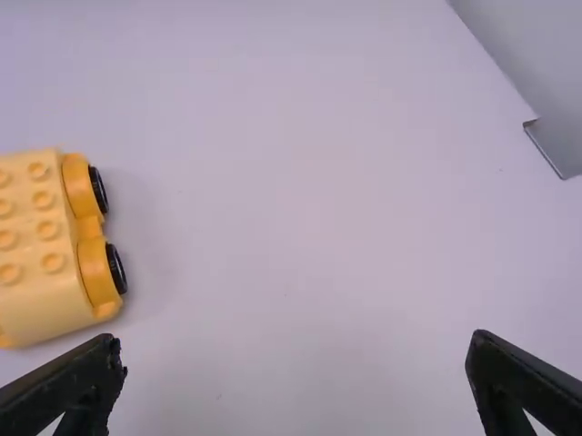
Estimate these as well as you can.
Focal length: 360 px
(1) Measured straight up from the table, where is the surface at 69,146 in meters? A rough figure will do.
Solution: 0.00 metres
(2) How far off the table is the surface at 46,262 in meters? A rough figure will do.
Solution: 0.04 metres
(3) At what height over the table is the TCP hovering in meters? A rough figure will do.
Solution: 0.11 metres
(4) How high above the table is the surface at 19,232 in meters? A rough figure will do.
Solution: 0.04 metres
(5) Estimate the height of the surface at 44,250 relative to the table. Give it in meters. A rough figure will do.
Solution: 0.04 metres
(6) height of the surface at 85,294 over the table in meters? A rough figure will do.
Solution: 0.03 metres
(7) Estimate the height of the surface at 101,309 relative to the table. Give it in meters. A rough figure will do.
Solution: 0.02 metres
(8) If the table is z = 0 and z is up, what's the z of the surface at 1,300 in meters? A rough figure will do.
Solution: 0.04 metres
